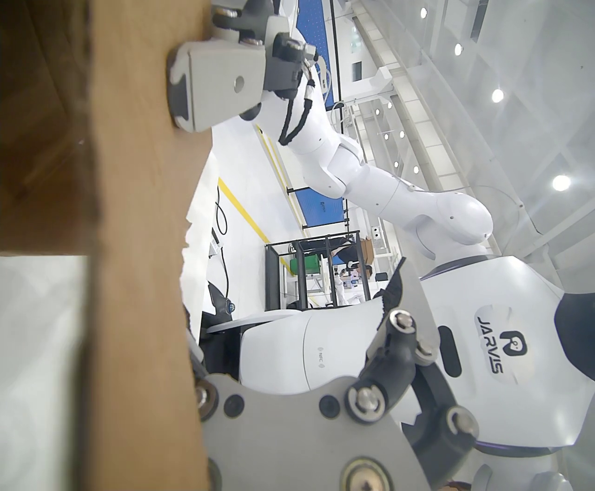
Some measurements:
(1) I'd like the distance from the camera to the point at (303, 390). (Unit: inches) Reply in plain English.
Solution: The point at (303, 390) sits about 17.2 inches away.
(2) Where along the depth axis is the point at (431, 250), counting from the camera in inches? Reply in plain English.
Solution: 18.3 inches, roughly.
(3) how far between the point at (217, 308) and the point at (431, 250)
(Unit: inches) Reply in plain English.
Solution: I get 29.2 inches.
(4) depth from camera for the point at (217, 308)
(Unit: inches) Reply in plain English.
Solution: 34.4 inches from the camera.
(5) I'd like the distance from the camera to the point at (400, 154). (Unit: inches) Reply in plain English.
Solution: I'd estimate 198.8 inches.
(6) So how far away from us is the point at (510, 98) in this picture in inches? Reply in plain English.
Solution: 116.0 inches, roughly.
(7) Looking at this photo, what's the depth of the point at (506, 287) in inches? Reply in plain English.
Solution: I'd say 12.1 inches.
